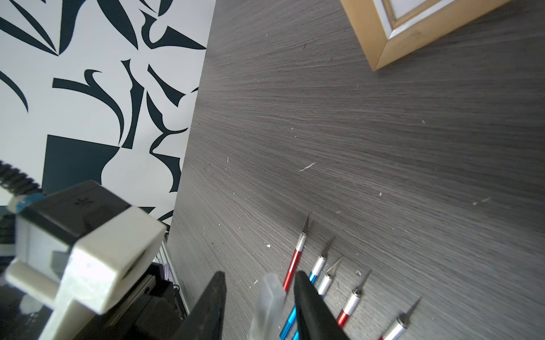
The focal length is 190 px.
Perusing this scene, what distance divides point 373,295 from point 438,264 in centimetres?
5.7

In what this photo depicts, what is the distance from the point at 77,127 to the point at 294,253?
566mm

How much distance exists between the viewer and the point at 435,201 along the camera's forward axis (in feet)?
0.466

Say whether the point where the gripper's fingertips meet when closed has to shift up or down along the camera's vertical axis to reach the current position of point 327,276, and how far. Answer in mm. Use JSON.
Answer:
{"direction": "down", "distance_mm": 48}

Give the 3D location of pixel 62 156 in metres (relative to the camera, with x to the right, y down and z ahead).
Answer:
(-0.477, -0.034, 0.453)

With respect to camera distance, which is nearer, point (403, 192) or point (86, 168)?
point (403, 192)

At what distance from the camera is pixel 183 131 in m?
0.596

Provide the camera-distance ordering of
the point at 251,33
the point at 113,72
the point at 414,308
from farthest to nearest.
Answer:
the point at 113,72
the point at 251,33
the point at 414,308

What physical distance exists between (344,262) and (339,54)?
207mm

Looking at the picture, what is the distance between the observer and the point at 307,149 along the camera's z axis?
234 millimetres

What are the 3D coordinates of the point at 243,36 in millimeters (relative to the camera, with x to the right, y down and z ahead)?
(-40, -251, 379)

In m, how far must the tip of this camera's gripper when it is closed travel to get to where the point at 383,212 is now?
0.129

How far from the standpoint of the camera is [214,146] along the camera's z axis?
422mm

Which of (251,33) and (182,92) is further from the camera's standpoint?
(182,92)

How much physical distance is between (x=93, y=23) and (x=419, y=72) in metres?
0.622

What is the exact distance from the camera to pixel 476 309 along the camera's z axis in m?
0.123

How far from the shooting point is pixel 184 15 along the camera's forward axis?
51.6 cm

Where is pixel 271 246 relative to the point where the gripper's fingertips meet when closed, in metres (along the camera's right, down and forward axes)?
(0.011, 0.046, 0.166)

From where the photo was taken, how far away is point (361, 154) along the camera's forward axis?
185 millimetres

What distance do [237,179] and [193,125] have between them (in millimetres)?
286

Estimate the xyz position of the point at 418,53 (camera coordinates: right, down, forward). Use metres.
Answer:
(0.129, -0.091, 0.158)

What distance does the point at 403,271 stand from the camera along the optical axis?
15.3 centimetres

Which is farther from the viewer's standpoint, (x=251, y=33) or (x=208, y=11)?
(x=208, y=11)

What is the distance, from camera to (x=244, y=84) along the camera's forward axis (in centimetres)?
35.4

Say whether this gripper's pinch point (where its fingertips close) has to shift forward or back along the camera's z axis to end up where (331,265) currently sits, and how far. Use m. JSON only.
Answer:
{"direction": "forward", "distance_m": 0.100}

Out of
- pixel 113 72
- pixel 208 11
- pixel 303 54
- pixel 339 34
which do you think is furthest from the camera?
pixel 208 11

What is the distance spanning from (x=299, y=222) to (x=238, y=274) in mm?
150
